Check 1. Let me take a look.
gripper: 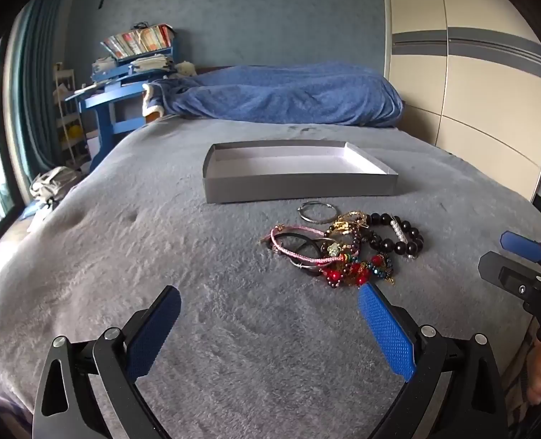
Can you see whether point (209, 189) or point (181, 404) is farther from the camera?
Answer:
point (209, 189)
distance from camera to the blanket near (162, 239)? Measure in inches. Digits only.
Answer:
8.6
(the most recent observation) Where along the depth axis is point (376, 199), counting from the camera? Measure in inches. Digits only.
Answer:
12.1
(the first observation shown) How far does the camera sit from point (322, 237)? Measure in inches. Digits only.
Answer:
8.9
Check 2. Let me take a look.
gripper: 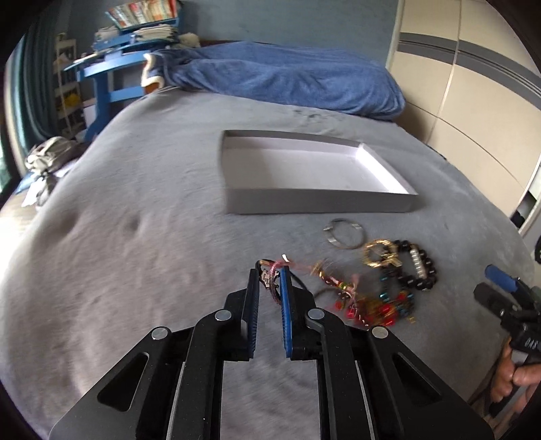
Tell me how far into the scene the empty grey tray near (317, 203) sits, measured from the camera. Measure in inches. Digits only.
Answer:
9.5
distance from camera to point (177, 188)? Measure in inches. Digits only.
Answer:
10.1
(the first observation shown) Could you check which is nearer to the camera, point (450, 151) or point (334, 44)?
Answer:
point (450, 151)
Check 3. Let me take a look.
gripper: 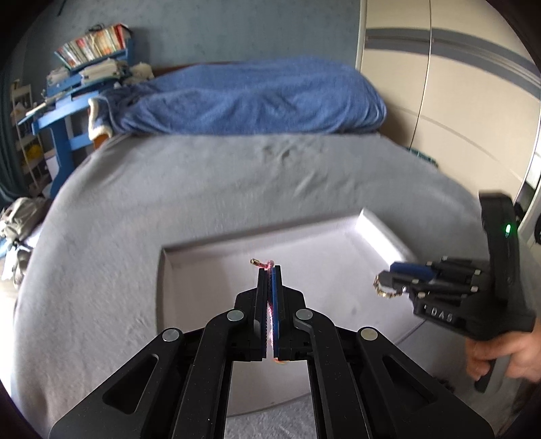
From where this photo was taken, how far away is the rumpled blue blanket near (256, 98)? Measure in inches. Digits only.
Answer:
29.8
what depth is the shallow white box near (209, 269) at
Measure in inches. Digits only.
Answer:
9.5
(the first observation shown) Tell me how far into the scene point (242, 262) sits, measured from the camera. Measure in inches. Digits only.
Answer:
7.6
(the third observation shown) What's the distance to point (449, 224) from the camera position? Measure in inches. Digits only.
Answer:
13.9
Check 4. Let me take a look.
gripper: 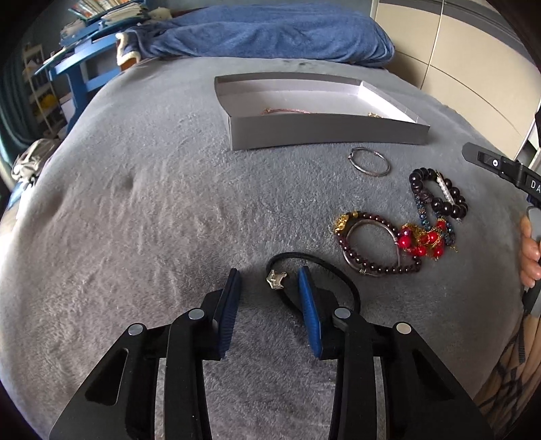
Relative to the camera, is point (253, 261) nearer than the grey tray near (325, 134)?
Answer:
yes
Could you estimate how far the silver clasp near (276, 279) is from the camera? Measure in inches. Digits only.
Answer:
4.5
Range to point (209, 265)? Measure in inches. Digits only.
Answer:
4.7
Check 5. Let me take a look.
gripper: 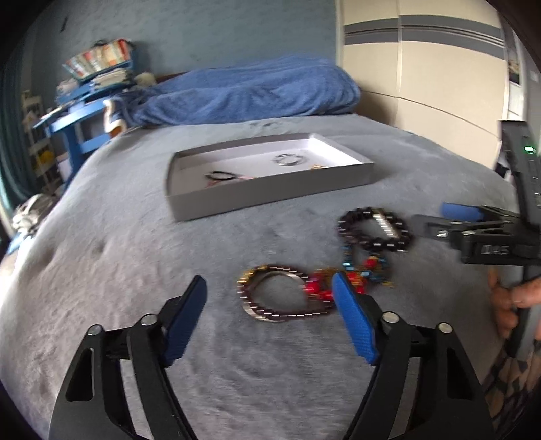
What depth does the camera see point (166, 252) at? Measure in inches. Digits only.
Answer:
7.5
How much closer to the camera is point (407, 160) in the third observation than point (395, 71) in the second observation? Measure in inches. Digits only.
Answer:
26.8
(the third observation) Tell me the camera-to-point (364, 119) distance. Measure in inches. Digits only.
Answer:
31.7
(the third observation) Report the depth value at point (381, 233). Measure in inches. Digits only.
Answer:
10.7
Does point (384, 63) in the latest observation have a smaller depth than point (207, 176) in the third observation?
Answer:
no
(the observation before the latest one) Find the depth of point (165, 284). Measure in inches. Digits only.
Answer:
4.3
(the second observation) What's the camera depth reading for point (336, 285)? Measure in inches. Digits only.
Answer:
7.1
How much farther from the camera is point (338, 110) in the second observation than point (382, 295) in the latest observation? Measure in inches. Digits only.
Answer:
29.5
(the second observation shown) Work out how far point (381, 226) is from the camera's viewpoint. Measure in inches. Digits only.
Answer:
10.1
